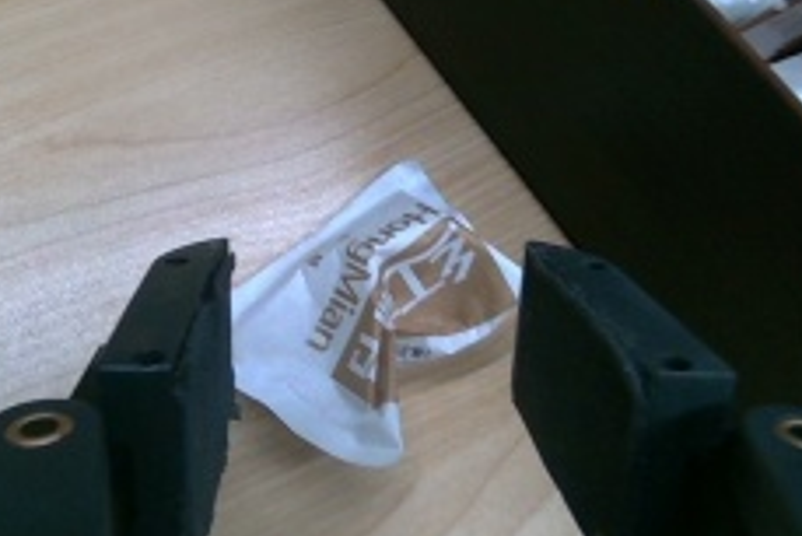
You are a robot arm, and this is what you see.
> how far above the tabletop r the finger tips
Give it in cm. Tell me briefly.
The drop is 4.0 cm.
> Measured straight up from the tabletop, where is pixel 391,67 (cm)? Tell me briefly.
Its height is 0.0 cm.
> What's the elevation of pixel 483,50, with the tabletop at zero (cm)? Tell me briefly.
It's 1.7 cm up.
